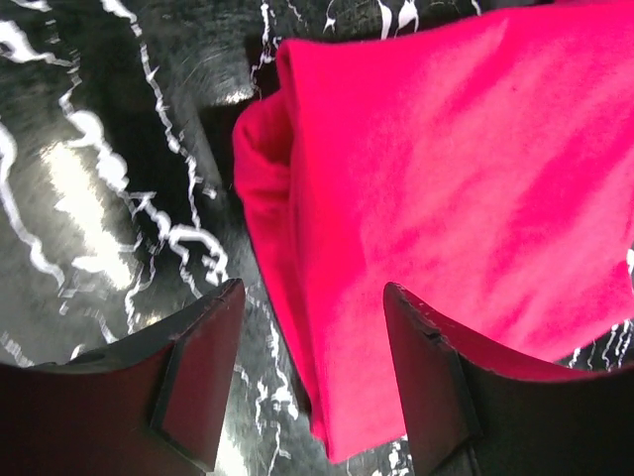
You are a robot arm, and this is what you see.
(1) Along the viewing direction, how far away is point <220, 215>? Measure in millimeters. A rough figure will do. Use a full sentence.
Solution: The range from the camera to point <220, 215> is 157 millimetres.
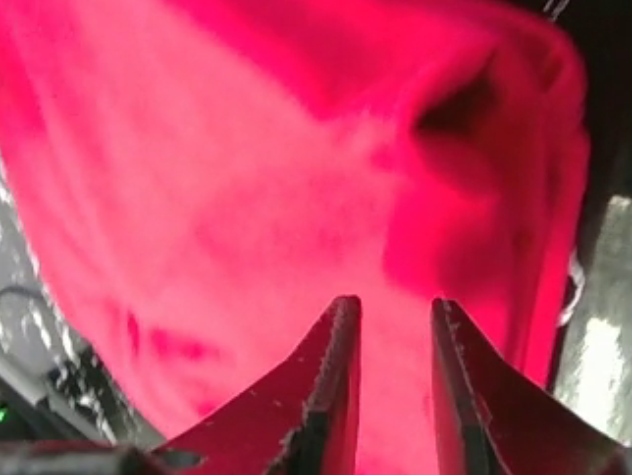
(2) Along the viewing direction, how far away is point <381, 444>? Measure in millimeters. A rough figure will do. Use a full sentence.
Solution: The range from the camera to point <381, 444> is 209 millimetres.
